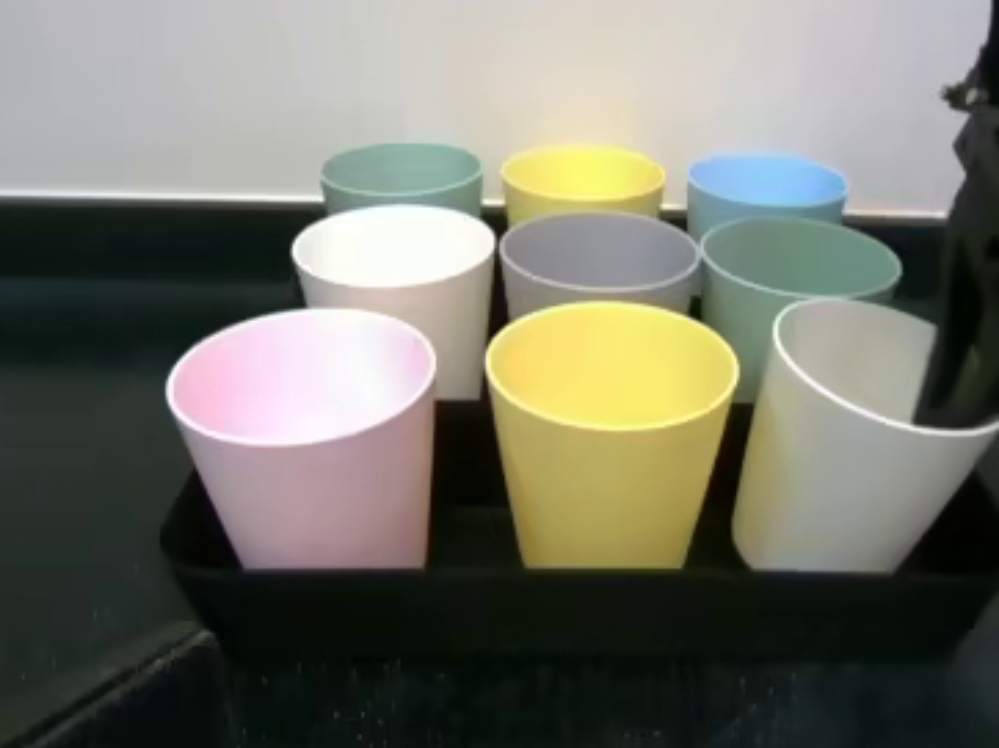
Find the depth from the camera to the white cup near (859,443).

10.0 inches.

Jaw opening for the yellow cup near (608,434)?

2.7 inches.

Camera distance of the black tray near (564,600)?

10.7 inches.

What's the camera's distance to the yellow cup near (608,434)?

9.7 inches.

